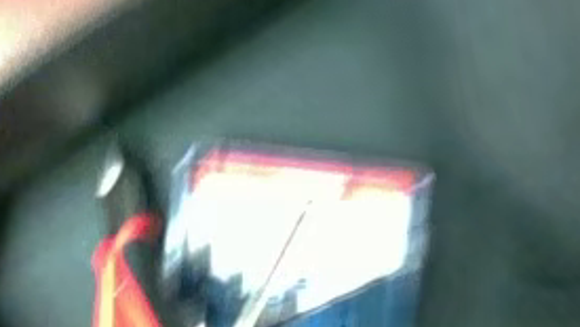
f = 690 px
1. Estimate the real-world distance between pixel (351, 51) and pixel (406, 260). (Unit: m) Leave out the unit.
0.07
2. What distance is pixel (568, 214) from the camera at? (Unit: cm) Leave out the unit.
24
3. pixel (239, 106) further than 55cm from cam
no
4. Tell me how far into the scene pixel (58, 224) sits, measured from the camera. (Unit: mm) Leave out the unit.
229
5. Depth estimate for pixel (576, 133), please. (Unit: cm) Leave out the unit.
24
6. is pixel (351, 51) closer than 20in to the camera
yes
